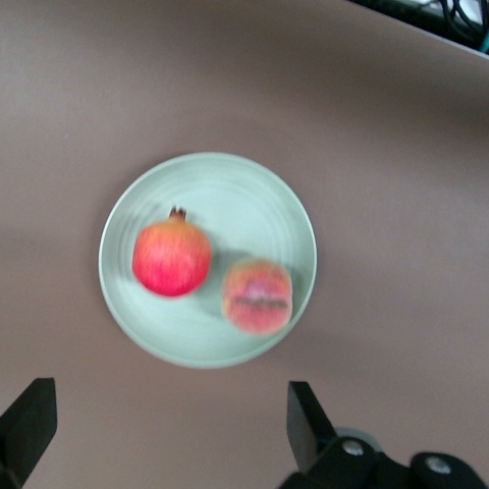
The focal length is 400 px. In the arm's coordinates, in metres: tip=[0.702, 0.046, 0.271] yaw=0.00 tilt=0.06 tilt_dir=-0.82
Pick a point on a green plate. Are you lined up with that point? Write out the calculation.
Green plate: pixel (252, 216)
Where the gripper would land: (177, 275)
Gap right in the picture ≈ 0.080 m
Gap up in the picture ≈ 0.047 m
Picture right, in the arm's axes = (cos(yaw), sin(yaw)) = (cos(0.00), sin(0.00)) = (1.000, 0.000)
Picture up, in the arm's axes = (-sin(yaw), cos(yaw)) = (0.000, 1.000)
Move = gap right × picture right + gap up × picture up = 0.080 × (1.000, 0.000) + 0.047 × (0.000, 1.000) = (0.080, 0.047) m
Target = tip + move = (0.702, 0.046) + (0.080, 0.047) = (0.782, 0.093) m
Distance to move = √(0.080² + 0.047²) = 0.093 m
Lined up (within 0.02 m)? 0.093 ≥ 0.02, so no
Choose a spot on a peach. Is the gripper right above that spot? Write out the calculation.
Peach: pixel (256, 287)
Where the gripper would land: (177, 275)
Gap right in the picture ≈ 0.074 m
Gap up in the picture ≈ -0.015 m
Picture right, in the arm's axes = (cos(yaw), sin(yaw)) = (cos(0.00), sin(0.00)) = (1.000, 0.000)
Picture up, in the arm's axes = (-sin(yaw), cos(yaw)) = (0.000, 1.000)
Move = gap right × picture right + gap up × picture up = 0.074 × (1.000, 0.000) + (-0.015) × (0.000, 1.000) = (0.074, -0.015) m
Target = tip + move = (0.702, 0.046) + (0.074, -0.015) = (0.776, 0.031) m
Distance to move = √(0.074² + (-0.015)²) = 0.076 m
Lined up (within 0.02 m)? 0.076 ≥ 0.02, so no
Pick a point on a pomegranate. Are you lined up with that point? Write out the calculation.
Pomegranate: pixel (172, 252)
Where the gripper would land: (177, 275)
Gap right in the picture ≈ -0.004 m
Gap up in the picture ≈ 0.022 m
Picture right, in the arm's axes = (cos(yaw), sin(yaw)) = (cos(0.00), sin(0.00)) = (1.000, 0.000)
Picture up, in the arm's axes = (-sin(yaw), cos(yaw)) = (0.000, 1.000)
Move = gap right × picture right + gap up × picture up = -0.004 × (1.000, 0.000) + 0.022 × (0.000, 1.000) = (-0.004, 0.022) m
Target = tip + move = (0.702, 0.046) + (-0.004, 0.022) = (0.698, 0.068) m
Distance to move = √((-0.004)² + 0.022²) = 0.022 m
Lined up (within 0.02 m)? 0.022 ≥ 0.02, so no
